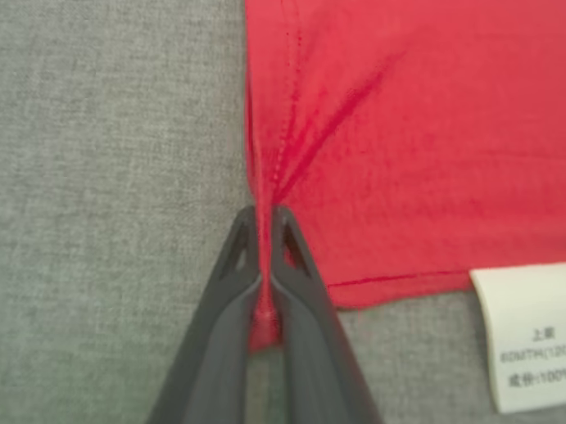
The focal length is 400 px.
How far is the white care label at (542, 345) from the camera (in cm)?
8.7
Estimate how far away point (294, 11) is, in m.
0.134
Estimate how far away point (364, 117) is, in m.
0.116
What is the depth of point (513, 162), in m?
0.111
